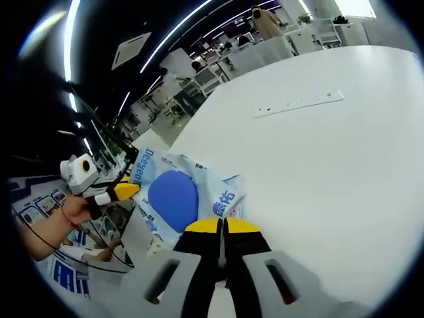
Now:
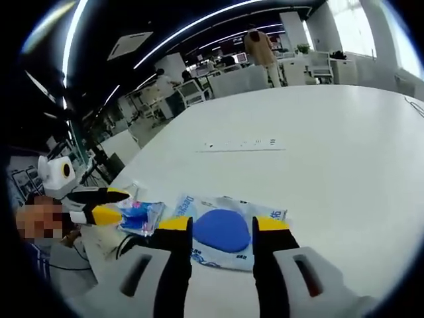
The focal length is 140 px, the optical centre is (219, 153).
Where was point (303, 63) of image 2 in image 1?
[310, 33]
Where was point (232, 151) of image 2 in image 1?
[294, 109]
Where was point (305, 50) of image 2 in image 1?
[308, 20]
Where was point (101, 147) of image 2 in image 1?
[131, 145]
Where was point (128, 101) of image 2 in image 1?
[141, 106]
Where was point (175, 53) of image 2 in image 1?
[178, 49]
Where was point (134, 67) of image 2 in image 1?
[140, 72]
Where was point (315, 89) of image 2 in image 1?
[336, 51]
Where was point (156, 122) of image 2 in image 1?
[175, 118]
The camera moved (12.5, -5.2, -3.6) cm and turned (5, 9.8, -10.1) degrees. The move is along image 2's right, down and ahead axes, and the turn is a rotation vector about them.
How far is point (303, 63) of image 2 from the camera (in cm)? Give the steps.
Same point in image 1: (310, 33)
Lens distortion: too large to triangulate
Depth by eye: about 200.2 cm
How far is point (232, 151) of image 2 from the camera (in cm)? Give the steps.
Same point in image 1: (294, 109)
Lens distortion: too large to triangulate
Depth by eye: about 40.6 cm
